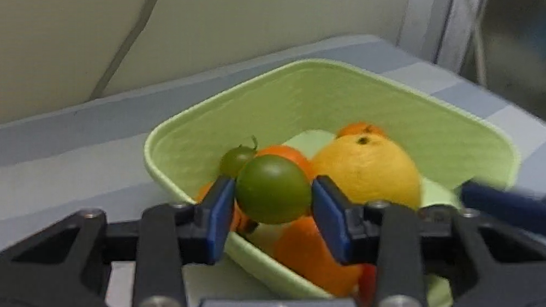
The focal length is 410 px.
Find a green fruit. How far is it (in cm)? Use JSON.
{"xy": [273, 193], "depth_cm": 14.6}
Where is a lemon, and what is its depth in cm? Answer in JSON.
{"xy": [371, 168], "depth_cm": 18.6}
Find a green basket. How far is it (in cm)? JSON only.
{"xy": [452, 146], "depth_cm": 25.0}
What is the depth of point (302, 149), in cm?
28.8
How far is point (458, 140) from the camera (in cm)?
24.8
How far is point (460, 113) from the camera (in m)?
0.248
